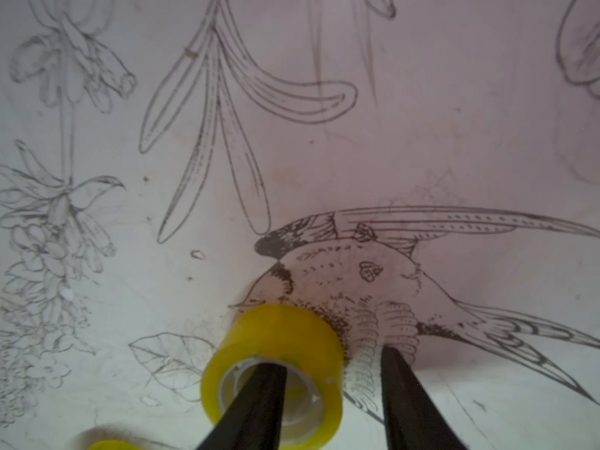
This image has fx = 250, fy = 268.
the yellow tape roll at column 282, row 335 separation from fingertips: 0.027m
